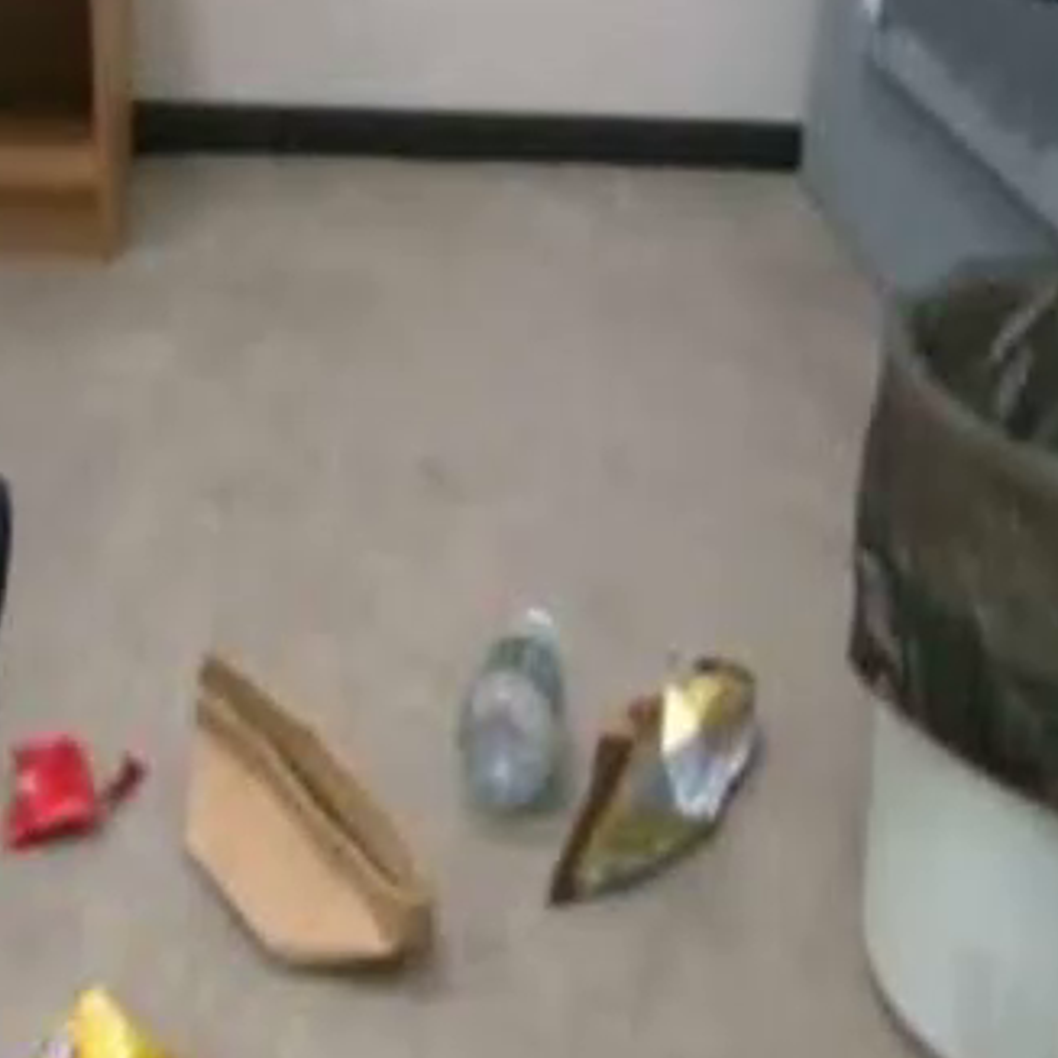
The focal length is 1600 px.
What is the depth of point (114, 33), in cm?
156.5
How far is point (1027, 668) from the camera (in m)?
0.68
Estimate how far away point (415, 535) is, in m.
1.18
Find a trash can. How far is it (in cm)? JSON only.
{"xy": [1036, 736], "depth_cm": 68.4}
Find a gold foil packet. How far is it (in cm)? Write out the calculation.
Position in the image: (671, 768)
Edges: (594, 895), (726, 661)
Apparent span = √((726 - 594)² + (895 - 661)²) = 269 px
Physical span ≈ 15.8 cm
Distance from the camera = focal length × physical span / apparent span = 1600 × 15.8 / 269 = 94.0 cm
